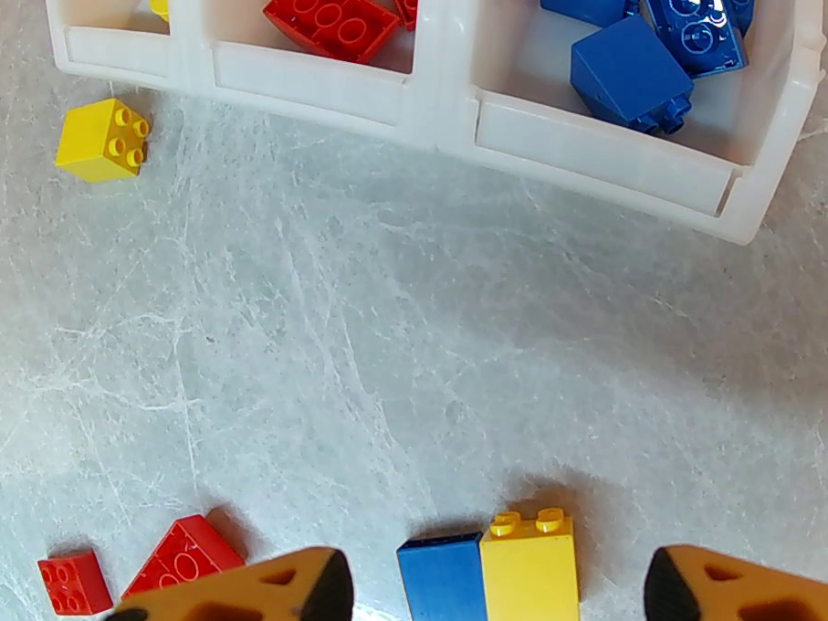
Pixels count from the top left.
<question>which closer to fingertip, the yellow lego near (529, 576) or the blue lego near (440, 588)
Tell me briefly.</question>
<answer>Nearer: the yellow lego</answer>
